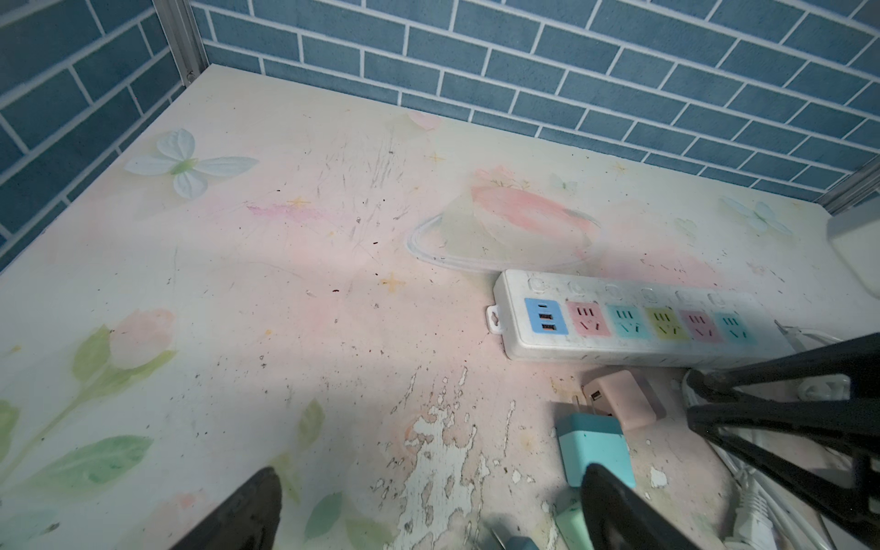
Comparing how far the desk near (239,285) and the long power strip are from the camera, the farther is the long power strip.
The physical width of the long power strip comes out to 8.7 centimeters.
